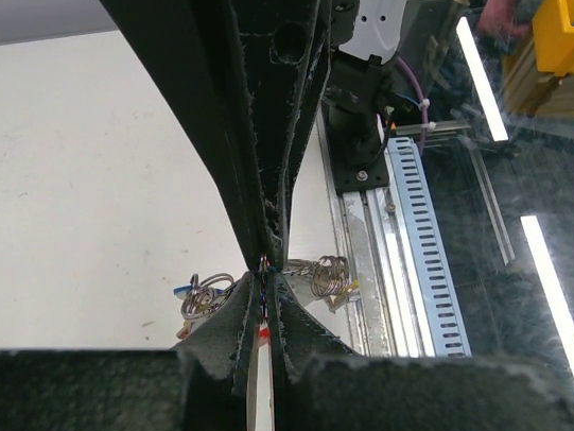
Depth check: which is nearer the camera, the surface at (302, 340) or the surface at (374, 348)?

the surface at (302, 340)

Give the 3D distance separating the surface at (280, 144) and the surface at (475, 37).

657 mm

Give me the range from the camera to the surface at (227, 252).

512 mm

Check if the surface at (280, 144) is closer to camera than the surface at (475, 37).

yes

